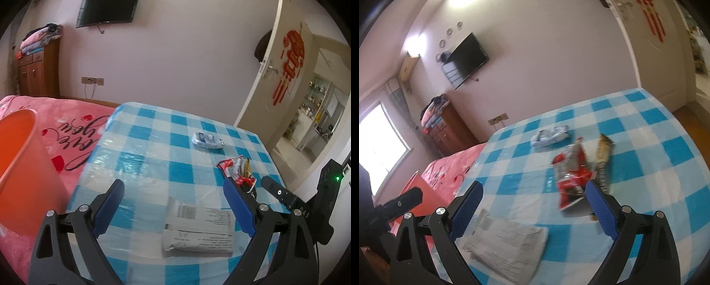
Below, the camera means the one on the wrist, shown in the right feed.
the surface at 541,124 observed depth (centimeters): 41
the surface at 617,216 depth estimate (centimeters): 6
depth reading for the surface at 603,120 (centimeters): 29
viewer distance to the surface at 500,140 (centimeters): 47
